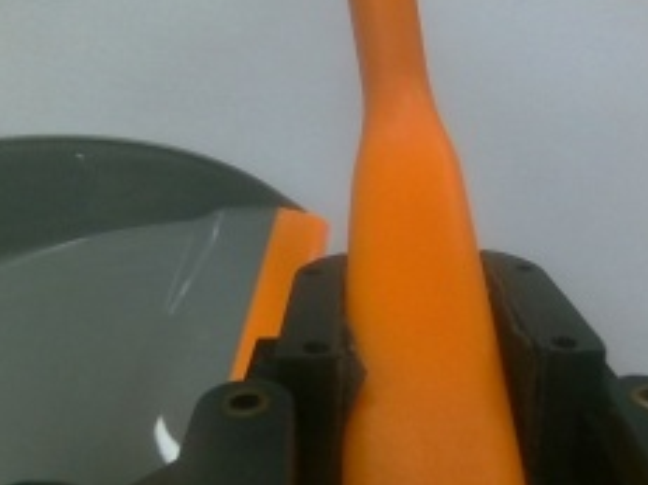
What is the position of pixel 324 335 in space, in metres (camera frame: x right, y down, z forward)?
(0.000, 0.012, 0.081)

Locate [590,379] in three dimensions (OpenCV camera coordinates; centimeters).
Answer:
(3.3, 1.7, 7.3)

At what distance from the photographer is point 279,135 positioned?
24.3cm

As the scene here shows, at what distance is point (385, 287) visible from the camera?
94 mm

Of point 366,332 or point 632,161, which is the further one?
point 632,161

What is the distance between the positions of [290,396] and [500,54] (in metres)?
0.251

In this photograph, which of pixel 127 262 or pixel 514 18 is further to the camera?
pixel 514 18

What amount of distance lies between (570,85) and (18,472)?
0.798ft

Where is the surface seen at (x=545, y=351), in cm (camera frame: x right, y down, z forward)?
(2.8, 1.4, 7.4)

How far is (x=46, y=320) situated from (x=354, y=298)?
0.120 meters

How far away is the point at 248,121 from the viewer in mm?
253

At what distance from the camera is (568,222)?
197mm

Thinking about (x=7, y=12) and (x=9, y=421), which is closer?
(x=9, y=421)

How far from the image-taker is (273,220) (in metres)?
0.207

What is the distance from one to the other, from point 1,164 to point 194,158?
60 millimetres

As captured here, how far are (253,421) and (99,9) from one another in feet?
1.090

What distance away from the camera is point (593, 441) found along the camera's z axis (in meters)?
0.070

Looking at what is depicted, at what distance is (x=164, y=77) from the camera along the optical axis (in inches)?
11.17

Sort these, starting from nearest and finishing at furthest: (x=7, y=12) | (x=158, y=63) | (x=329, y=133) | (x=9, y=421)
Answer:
(x=9, y=421)
(x=329, y=133)
(x=158, y=63)
(x=7, y=12)

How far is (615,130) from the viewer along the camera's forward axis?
23.3 centimetres

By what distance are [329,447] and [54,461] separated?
0.309 feet

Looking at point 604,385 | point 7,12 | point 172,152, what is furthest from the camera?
point 7,12

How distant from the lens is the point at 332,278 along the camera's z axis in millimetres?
104
